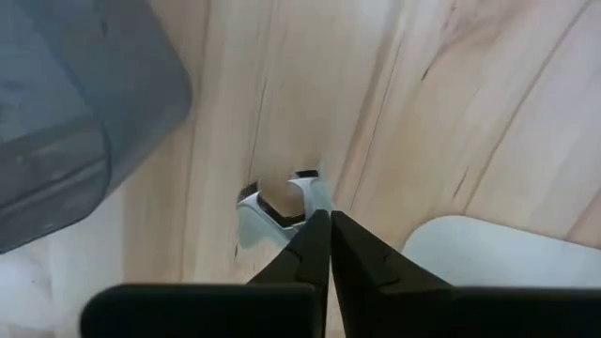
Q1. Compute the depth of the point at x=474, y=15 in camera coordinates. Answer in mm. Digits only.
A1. 134

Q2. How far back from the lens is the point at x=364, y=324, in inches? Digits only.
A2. 2.6

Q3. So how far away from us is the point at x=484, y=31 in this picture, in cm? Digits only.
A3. 13.6

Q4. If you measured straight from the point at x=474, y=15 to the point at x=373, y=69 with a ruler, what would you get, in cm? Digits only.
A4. 4.8

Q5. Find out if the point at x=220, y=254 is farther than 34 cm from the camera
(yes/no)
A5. no

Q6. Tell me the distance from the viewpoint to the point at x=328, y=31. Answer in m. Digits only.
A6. 0.137

